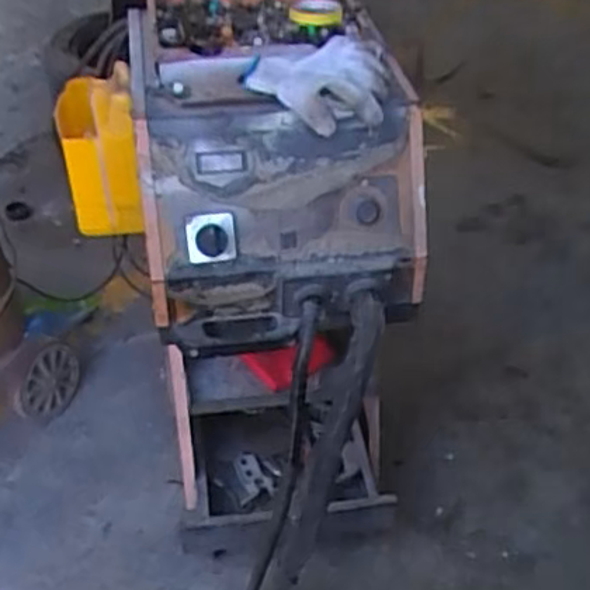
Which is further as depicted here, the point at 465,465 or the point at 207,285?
the point at 465,465

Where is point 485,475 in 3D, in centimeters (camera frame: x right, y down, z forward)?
(39.3, 37.2, 164.1)

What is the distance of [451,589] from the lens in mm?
1457

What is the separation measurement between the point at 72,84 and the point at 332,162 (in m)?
0.388

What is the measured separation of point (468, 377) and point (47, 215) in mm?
1219

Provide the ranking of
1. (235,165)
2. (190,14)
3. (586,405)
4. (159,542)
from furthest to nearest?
(586,405)
(159,542)
(190,14)
(235,165)

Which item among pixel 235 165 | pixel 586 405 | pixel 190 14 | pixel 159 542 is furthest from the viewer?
pixel 586 405

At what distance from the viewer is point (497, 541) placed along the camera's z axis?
5.014 ft

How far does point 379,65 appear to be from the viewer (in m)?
1.085

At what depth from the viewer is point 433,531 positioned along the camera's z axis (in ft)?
5.075

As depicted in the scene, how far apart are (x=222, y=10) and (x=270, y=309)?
44.4 cm

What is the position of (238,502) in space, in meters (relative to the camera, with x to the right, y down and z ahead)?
(-0.106, 0.385, 1.485)

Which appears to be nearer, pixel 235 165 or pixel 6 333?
pixel 235 165

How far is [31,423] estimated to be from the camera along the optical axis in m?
1.686

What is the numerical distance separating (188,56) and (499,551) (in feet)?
3.436

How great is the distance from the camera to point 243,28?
3.968ft

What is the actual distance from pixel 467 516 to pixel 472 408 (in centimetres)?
33.4

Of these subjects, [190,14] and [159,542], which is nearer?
[190,14]

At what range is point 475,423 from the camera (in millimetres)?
1767

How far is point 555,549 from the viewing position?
148.8 centimetres

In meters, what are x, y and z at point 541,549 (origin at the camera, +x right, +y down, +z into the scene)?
(0.469, 0.484, 1.497)

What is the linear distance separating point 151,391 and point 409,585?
683mm

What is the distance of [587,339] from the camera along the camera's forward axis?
1850 mm
